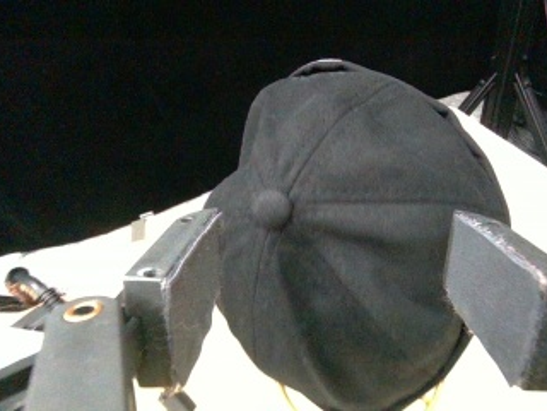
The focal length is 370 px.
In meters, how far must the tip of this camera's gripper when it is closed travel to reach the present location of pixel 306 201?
0.035

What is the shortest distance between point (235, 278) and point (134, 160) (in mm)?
1120

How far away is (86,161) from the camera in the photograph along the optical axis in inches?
45.36

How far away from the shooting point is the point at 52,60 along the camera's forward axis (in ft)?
3.124

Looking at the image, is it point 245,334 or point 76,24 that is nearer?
point 245,334

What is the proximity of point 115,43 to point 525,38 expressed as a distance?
1212 mm

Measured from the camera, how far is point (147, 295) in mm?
70

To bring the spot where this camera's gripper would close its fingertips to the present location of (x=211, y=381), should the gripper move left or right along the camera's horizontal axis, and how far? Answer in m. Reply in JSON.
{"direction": "left", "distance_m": 0.075}

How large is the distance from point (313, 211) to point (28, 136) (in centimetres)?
115.9

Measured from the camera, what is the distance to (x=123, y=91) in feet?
3.431

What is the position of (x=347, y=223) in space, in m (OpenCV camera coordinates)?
(0.029, 0.007, 0.143)

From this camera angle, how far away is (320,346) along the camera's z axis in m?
0.154

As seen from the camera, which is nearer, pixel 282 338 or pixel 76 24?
pixel 282 338

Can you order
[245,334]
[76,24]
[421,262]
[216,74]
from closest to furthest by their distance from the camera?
[421,262] → [245,334] → [76,24] → [216,74]

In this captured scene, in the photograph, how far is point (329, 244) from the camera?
0.480ft

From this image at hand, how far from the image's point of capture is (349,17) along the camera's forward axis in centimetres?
107.6

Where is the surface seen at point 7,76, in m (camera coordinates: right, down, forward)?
(-0.652, -0.318, 0.951)

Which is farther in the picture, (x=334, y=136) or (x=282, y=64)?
(x=282, y=64)

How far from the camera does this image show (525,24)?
1091mm

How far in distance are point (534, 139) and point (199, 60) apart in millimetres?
1160

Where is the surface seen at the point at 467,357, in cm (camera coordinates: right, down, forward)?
(17.1, 13.3, 31.5)

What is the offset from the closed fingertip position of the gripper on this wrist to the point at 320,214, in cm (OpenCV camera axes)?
(0.2, -0.3, 3.3)

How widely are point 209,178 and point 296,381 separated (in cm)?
118.7

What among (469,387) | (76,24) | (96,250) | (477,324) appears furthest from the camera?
(76,24)

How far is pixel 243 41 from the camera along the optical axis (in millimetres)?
1047

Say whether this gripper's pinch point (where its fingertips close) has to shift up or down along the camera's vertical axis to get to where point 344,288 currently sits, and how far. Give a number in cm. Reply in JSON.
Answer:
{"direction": "down", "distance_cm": 2.7}

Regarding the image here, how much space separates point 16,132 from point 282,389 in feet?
3.491
